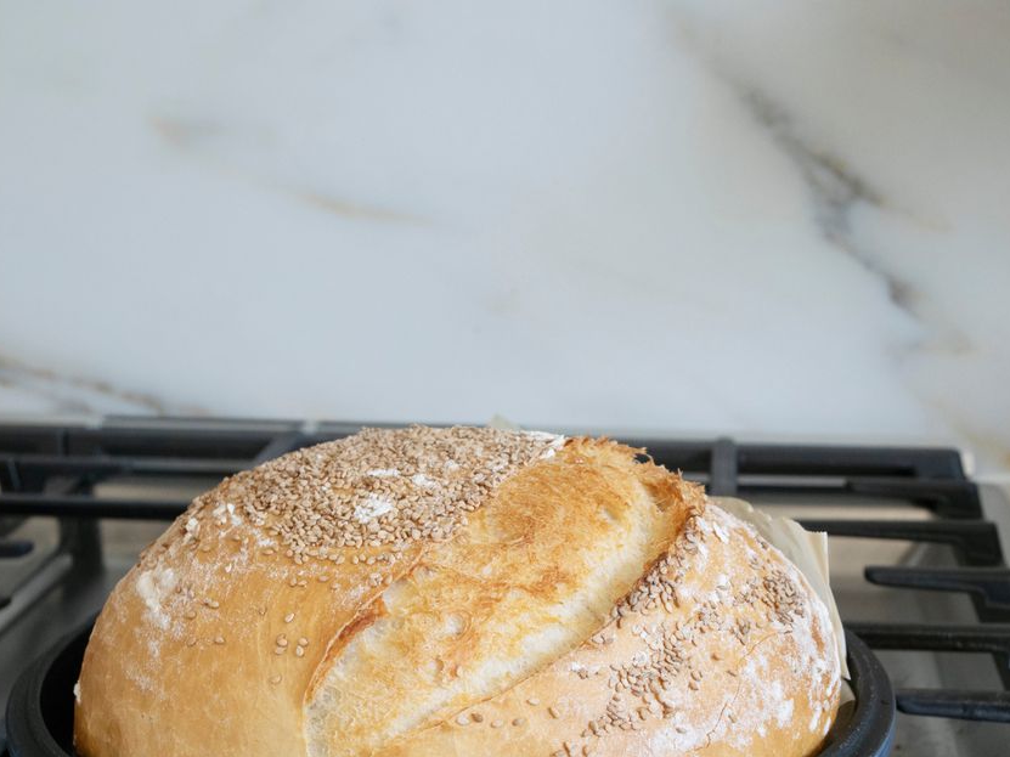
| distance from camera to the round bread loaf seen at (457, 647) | 64 cm |
